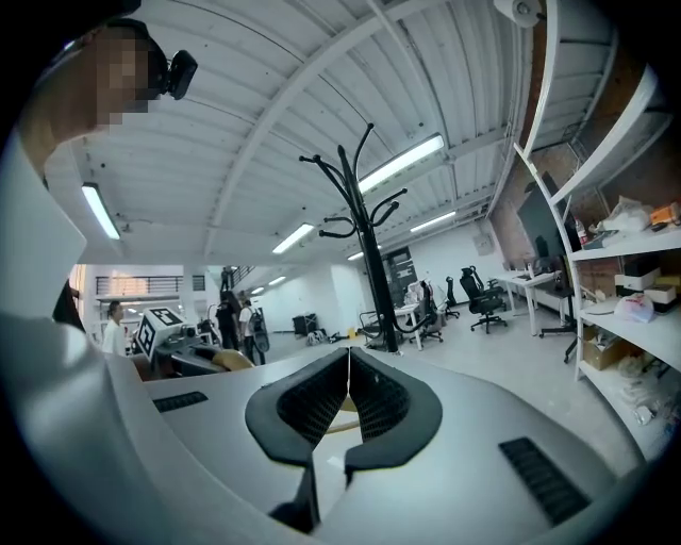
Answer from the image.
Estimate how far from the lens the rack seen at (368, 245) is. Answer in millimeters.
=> Approximately 468 mm.
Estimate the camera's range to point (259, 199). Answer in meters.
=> Approximately 2.174 m.
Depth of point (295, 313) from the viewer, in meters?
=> Approximately 4.944 m.
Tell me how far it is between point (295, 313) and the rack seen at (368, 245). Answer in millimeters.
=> Approximately 5026 mm.
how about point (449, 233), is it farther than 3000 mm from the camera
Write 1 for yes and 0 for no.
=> 1
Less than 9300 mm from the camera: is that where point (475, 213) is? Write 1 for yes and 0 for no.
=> 1
